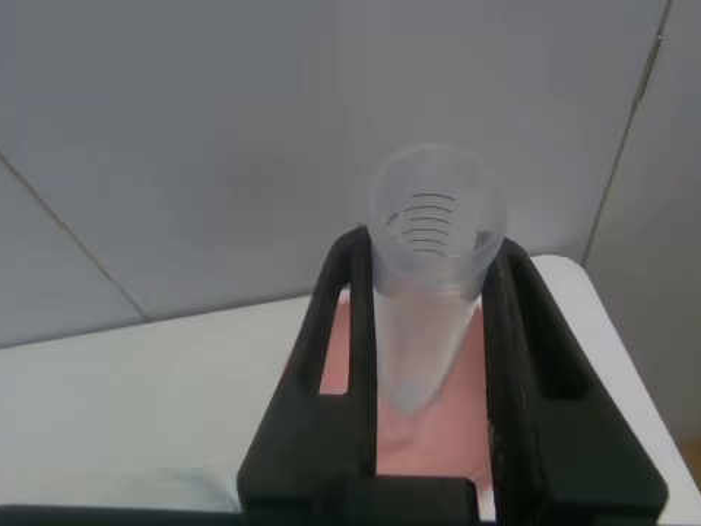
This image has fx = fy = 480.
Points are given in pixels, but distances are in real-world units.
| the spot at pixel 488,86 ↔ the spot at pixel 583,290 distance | 19.7 cm |
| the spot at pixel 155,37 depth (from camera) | 25.2 cm |
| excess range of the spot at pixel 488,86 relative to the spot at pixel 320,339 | 19.4 cm |
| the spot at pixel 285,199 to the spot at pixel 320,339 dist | 26.1 cm |
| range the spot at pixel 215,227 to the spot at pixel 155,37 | 13.9 cm |
